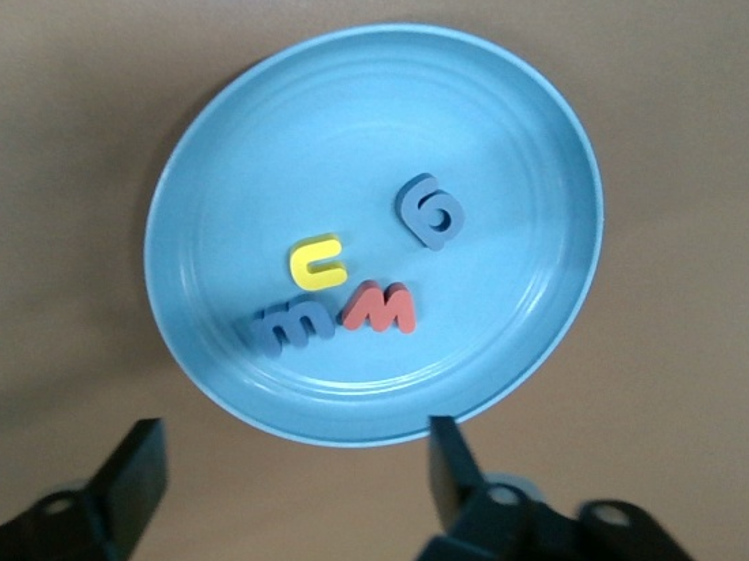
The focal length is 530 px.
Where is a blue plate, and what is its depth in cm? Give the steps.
Location: (519, 155)
Edge pixels: (156, 318), (592, 151)
Apparent size = √((592 − 156)² + (318 − 151)²) = 467 px
True size ≈ 19.3 cm
Depth = focal length × true size / apparent size = 530 × 19.3 / 467 = 21.9 cm
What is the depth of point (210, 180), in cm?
21.2
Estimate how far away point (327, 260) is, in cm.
24.1
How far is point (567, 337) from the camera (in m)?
0.285
